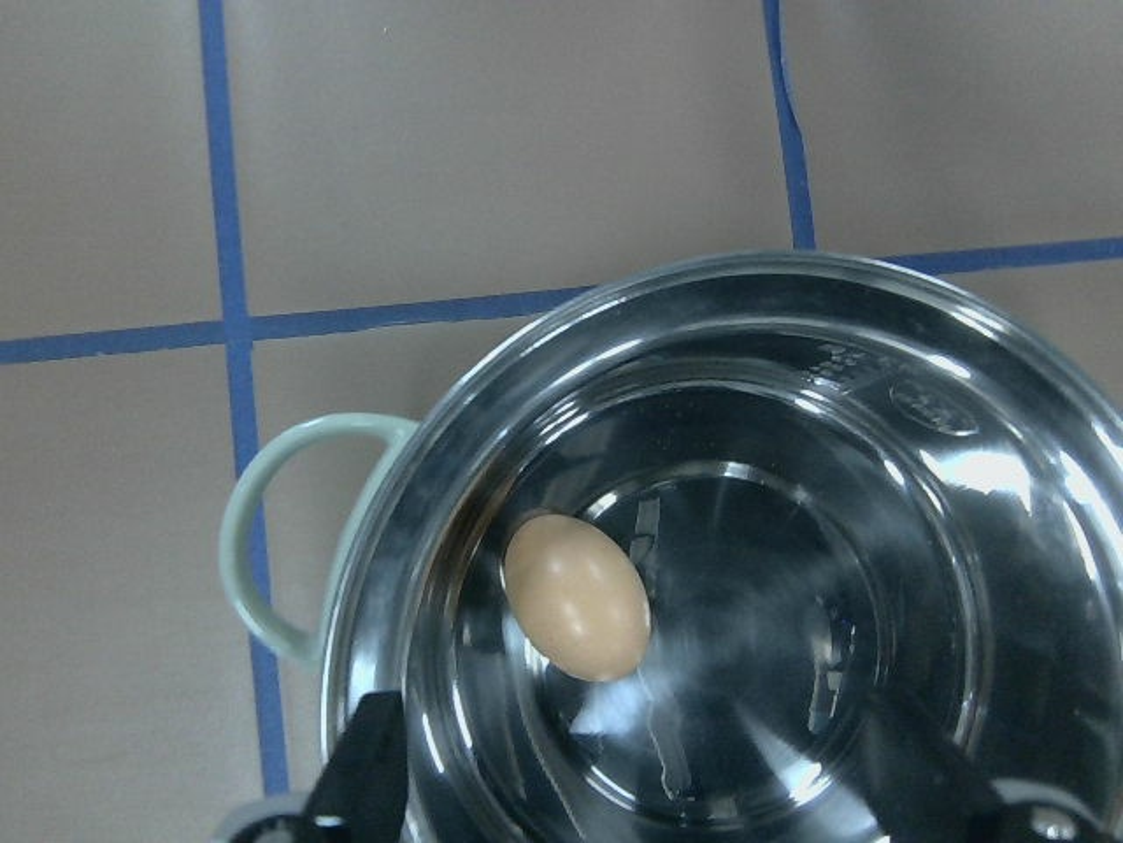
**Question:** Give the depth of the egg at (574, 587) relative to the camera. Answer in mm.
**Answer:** 275 millimeters

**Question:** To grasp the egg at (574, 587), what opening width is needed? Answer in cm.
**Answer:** 6.1 centimeters

